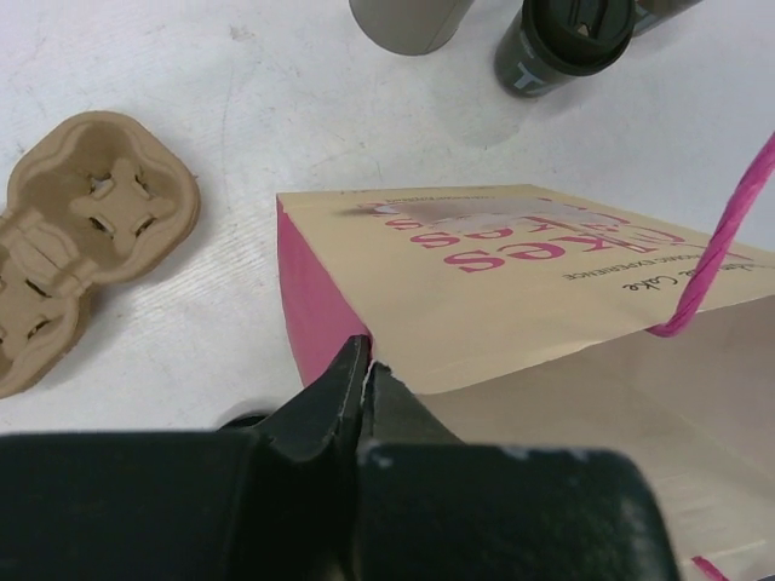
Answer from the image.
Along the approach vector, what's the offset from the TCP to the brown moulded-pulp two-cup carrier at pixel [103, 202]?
19.7 cm

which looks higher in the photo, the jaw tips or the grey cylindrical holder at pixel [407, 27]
the grey cylindrical holder at pixel [407, 27]

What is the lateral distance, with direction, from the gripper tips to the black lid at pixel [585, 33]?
right: 14.8 cm

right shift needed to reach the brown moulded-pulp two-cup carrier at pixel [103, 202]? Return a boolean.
false

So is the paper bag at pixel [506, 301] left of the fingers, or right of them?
right

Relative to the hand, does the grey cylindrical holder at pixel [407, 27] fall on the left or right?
right

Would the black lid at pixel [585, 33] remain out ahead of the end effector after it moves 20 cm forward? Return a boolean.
true

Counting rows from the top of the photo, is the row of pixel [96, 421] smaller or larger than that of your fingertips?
larger

